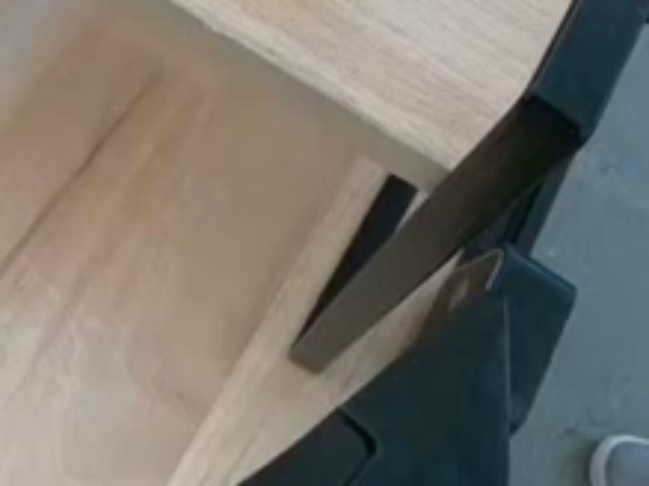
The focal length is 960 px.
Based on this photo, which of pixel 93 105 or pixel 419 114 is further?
pixel 93 105

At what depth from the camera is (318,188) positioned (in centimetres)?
31.7

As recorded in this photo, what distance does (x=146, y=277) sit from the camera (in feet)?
0.977

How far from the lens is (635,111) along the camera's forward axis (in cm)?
139.7

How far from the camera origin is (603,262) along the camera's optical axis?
51.40 inches

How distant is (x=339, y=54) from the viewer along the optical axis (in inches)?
6.45

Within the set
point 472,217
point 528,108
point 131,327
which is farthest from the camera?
point 131,327

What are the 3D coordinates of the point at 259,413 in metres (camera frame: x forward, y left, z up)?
(0.293, 0.017, -0.049)

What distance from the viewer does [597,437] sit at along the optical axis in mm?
1226

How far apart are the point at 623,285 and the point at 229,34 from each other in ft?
4.008

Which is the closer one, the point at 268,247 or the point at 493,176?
the point at 493,176

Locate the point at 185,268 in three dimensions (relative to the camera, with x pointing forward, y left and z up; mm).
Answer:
(301, 40, -7)

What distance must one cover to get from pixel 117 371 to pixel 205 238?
0.151 ft

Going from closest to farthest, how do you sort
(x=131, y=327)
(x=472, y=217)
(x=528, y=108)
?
(x=528, y=108) < (x=472, y=217) < (x=131, y=327)

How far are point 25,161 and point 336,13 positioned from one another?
0.162m

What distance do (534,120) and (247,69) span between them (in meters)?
0.054

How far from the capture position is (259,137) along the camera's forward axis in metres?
0.318

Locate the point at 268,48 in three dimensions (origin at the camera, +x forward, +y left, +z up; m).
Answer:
(0.162, 0.009, 0.032)

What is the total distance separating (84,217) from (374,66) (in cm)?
15.7

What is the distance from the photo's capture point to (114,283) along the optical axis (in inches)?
11.65

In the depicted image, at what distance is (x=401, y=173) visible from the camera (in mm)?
171

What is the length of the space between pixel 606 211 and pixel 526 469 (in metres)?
0.381

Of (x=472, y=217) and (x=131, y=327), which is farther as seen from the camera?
(x=131, y=327)
